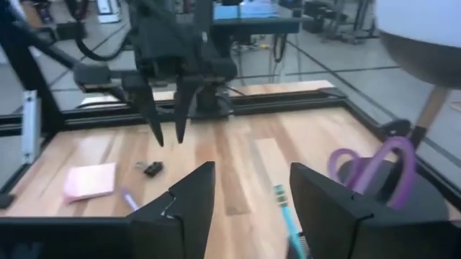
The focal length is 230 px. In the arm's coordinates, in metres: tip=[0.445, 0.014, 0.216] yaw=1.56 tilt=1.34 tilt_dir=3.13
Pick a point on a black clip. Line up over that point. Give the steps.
Black clip: at (150, 167)
Going straight down, the gripper lands: below the picture
Gap right in the picture ≈ -0.157 m
Gap up in the picture ≈ 0.239 m
Picture right, in the arm's axes = (cos(yaw), sin(yaw)) = (cos(1.56), sin(1.56)) = (0.011, 1.000)
Picture up, in the arm's axes = (-sin(yaw), cos(yaw)) = (-1.000, 0.011)
Move = gap right * picture right + gap up * picture up = -0.157 * (0.011, 1.000) + 0.239 * (-1.000, 0.011) = (-0.241, -0.154) m
New position = tip + move = (0.445, 0.014) + (-0.241, -0.154) = (0.204, -0.140) m
Distance to move = sqrt((-0.241)^2 + (-0.154)^2) = 0.286 m
Lined up before the move (within 0.02 m)? 0.286 >= 0.02, so no
